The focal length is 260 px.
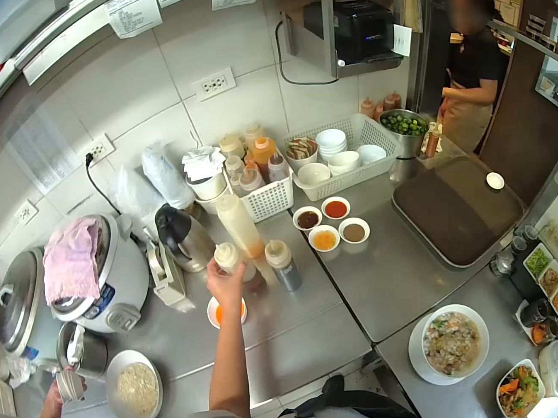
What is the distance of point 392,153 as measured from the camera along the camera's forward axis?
0.839 metres

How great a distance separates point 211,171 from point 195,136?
0.412 ft

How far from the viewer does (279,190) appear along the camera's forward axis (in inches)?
30.27

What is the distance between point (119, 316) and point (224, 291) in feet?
1.246

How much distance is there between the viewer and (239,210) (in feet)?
2.077

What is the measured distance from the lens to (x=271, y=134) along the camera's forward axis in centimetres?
88.2

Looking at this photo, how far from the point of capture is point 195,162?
77.2cm

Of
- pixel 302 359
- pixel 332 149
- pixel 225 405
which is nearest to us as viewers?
pixel 225 405

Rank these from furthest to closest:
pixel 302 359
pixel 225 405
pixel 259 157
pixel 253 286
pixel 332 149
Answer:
pixel 332 149, pixel 259 157, pixel 253 286, pixel 302 359, pixel 225 405

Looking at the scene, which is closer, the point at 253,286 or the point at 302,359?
the point at 302,359

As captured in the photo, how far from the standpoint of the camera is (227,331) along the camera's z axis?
46.9cm

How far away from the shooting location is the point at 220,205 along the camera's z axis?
63.0 cm

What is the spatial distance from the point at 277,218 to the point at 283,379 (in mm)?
490

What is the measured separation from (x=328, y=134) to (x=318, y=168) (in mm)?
134

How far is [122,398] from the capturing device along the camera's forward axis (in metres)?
0.490

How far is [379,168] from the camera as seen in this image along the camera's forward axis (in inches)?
32.70

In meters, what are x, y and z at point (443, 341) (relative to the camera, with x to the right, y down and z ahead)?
(0.363, 0.292, 0.444)

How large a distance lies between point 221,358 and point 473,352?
0.547 m

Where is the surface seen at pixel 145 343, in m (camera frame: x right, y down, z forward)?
(-0.427, 0.393, 0.653)

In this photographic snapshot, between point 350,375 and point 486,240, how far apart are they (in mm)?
989

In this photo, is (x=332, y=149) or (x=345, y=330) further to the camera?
(x=332, y=149)

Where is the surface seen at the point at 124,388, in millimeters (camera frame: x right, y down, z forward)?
(-451, 467, 501)

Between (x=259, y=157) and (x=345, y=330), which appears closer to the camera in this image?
(x=345, y=330)
